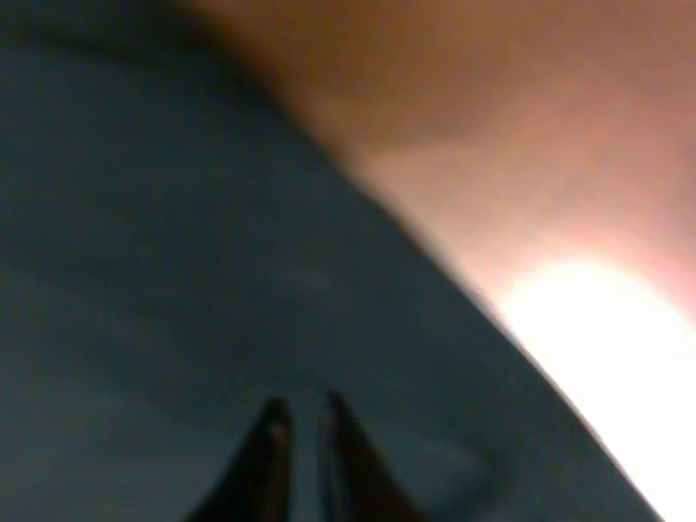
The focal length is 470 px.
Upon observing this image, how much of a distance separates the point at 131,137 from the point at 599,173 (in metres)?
0.15

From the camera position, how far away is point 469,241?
0.492 ft

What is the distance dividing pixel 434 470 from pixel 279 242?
0.347ft

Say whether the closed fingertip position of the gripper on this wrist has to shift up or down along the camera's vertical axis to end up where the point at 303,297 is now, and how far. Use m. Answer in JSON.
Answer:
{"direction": "up", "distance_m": 0.021}

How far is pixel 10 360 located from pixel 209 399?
0.323ft

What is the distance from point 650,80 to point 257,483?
0.13 m

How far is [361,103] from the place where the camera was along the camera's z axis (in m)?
0.14

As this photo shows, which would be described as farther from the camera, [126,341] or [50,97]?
[126,341]

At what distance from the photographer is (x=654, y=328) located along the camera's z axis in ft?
0.49

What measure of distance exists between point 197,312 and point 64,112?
86mm

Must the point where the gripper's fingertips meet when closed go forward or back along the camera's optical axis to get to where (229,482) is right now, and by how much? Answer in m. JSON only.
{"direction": "back", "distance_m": 0.034}

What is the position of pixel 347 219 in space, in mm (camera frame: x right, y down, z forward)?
(-1, -13, 153)

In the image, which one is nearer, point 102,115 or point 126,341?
point 102,115

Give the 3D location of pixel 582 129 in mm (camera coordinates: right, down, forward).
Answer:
(63, -36, 134)

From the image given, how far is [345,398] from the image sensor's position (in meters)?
0.18

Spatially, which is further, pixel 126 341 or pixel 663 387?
pixel 126 341

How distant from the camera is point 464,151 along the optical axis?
140mm

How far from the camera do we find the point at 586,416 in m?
0.17

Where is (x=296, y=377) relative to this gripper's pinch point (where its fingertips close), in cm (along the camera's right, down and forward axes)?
(-1.0, 1.0, 8.4)

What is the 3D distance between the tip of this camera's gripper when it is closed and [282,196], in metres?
0.08

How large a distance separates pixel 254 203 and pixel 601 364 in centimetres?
12.3

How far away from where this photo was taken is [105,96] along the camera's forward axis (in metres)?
0.15

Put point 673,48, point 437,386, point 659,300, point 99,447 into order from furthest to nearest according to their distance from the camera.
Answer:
1. point 99,447
2. point 437,386
3. point 659,300
4. point 673,48

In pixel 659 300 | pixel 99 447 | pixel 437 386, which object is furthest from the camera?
pixel 99 447

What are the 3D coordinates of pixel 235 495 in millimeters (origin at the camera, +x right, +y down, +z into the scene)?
(-14, 29, 57)

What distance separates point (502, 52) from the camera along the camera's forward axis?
130mm

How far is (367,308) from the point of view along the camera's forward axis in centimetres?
16.3
